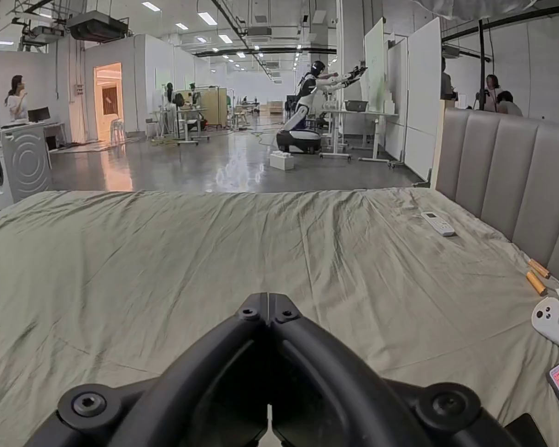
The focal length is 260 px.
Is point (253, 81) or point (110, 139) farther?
point (253, 81)

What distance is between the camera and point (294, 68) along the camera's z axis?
20.343ft

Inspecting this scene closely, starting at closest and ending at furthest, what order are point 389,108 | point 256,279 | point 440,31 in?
point 256,279
point 440,31
point 389,108

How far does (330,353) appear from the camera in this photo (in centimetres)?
7.1

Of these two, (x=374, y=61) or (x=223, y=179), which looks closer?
(x=223, y=179)

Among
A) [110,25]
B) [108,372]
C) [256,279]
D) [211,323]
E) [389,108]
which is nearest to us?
[108,372]

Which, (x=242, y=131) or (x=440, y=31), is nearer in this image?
(x=440, y=31)

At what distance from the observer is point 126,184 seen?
2806 millimetres

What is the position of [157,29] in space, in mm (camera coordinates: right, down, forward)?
(-3607, -5573, 5640)

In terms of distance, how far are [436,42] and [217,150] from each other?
3.87 metres

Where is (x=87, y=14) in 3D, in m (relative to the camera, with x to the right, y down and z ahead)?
(-4.646, -4.812, 3.657)

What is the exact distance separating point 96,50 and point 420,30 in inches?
310.15

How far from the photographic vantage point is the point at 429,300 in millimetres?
443

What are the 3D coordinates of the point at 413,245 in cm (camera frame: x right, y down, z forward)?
(34.6, 6.6, 62.7)

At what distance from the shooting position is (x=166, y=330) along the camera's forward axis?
0.39 metres

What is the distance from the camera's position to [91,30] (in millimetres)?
4084

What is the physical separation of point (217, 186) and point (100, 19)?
5.90 m

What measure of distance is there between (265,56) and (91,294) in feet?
24.11

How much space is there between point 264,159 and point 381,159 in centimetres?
176.2

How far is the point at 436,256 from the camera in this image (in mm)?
570

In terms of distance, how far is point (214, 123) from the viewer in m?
6.55

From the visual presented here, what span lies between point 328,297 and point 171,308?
0.29m

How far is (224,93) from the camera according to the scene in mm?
6272
